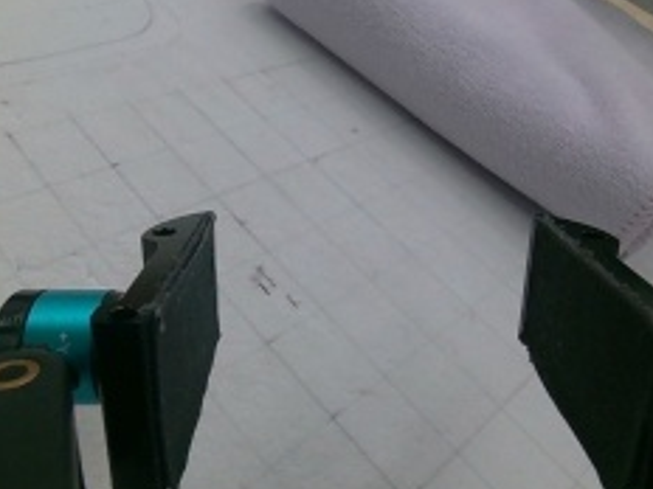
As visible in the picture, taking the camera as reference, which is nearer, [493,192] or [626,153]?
[626,153]

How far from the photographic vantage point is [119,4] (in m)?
0.232

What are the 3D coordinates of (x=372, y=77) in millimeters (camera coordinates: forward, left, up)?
(241, -18, 67)

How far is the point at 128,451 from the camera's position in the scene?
0.239ft

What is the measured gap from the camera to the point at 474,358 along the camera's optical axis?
165 millimetres

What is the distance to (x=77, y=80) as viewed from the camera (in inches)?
7.64

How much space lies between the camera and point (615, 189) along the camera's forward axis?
0.638ft

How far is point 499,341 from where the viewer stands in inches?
6.78

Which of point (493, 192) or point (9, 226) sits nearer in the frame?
point (9, 226)

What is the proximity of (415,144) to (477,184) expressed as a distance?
27 millimetres

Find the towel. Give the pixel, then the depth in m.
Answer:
[505,49], 0.217 m

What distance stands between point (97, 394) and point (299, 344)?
80 mm

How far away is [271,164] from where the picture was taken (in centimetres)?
19.4

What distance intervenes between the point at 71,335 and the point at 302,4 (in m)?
0.206

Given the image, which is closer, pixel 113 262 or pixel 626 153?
pixel 113 262

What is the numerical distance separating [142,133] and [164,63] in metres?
0.041

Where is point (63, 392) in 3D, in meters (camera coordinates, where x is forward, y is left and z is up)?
(0.064, 0.028, -0.016)

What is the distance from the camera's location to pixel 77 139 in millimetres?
176
